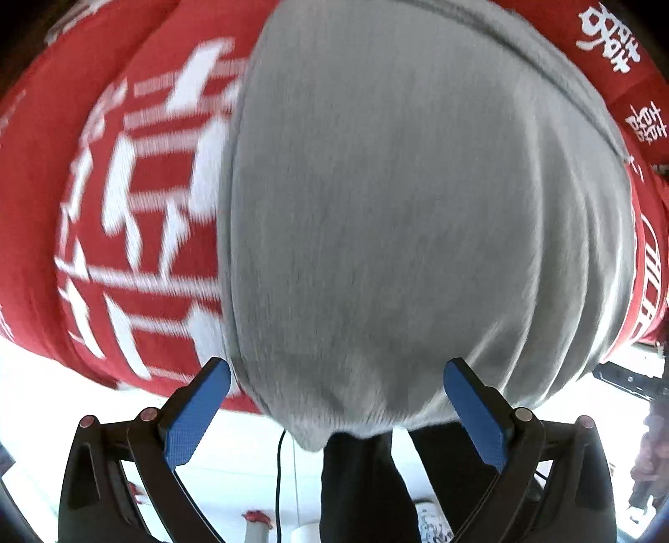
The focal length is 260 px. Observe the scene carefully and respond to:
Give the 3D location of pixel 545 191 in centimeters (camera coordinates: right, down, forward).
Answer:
(13.0, -5.7, 11.2)

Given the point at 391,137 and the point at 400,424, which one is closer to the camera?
the point at 391,137

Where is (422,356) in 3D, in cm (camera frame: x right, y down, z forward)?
(4.8, 4.0, 13.2)

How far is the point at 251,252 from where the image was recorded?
11.5cm

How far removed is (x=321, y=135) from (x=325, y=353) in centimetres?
10.6

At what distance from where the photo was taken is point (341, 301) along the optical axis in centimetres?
12.3

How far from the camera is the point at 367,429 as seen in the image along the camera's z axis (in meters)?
0.14

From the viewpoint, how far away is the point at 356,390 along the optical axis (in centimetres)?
13.5

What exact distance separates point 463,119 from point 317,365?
15.1 centimetres

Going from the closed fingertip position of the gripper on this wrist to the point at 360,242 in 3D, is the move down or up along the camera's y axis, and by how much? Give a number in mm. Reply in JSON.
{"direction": "up", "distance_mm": 54}

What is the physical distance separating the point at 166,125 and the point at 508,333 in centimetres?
24.2

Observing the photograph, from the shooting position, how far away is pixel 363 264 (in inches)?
4.64

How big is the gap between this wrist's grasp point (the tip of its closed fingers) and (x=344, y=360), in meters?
0.007

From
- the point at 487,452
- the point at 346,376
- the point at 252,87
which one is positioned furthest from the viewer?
the point at 346,376

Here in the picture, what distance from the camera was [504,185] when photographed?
4.28 inches

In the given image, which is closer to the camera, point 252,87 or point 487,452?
point 487,452

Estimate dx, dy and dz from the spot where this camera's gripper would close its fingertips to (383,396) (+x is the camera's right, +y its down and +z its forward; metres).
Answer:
(0.028, 0.030, 0.006)

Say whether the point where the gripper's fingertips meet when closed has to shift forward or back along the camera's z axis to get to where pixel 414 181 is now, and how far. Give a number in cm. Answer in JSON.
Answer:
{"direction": "back", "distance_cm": 2.3}

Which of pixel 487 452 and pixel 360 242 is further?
pixel 360 242

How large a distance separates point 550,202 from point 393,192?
10.9 centimetres

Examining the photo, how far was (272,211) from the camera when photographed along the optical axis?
110 mm

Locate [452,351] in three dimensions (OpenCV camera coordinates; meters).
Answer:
(0.066, 0.039, 0.132)

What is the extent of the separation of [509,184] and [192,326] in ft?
0.64

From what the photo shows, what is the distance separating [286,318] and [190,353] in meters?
0.07

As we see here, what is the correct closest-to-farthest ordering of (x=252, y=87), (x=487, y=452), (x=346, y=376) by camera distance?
(x=487, y=452) < (x=252, y=87) < (x=346, y=376)

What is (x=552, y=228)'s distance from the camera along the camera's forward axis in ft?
0.39

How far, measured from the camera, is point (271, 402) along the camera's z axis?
136 mm
